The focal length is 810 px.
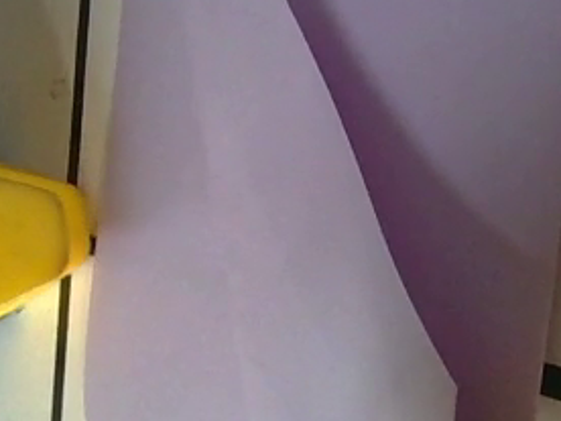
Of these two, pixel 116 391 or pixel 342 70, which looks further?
pixel 116 391

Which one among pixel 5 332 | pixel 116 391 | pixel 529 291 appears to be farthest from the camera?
pixel 5 332

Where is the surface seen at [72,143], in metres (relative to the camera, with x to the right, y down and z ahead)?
(-0.042, -0.014, 0.167)

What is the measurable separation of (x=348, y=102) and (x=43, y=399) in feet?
0.34

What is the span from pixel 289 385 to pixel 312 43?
0.05 m

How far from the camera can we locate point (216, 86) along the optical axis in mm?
135

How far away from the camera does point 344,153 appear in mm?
115

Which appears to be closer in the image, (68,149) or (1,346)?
(68,149)

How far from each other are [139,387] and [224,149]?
0.05 metres

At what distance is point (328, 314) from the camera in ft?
0.37

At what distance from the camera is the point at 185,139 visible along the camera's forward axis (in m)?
0.14

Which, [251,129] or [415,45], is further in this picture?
[251,129]

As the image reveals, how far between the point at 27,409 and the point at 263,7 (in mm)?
107

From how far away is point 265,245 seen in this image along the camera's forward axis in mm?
125

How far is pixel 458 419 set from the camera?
0.337ft

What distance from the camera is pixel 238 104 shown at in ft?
0.43

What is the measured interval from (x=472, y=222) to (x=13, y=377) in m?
0.12

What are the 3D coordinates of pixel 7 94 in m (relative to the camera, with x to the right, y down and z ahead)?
(-0.061, -0.026, 0.185)

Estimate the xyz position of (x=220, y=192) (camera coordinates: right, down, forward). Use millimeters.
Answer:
(-10, -3, 135)

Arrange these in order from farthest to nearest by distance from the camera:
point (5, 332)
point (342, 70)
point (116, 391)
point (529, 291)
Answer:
point (5, 332)
point (116, 391)
point (342, 70)
point (529, 291)

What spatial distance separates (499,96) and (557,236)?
0.062 feet

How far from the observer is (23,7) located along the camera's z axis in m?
0.18

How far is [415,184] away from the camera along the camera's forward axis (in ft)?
0.35
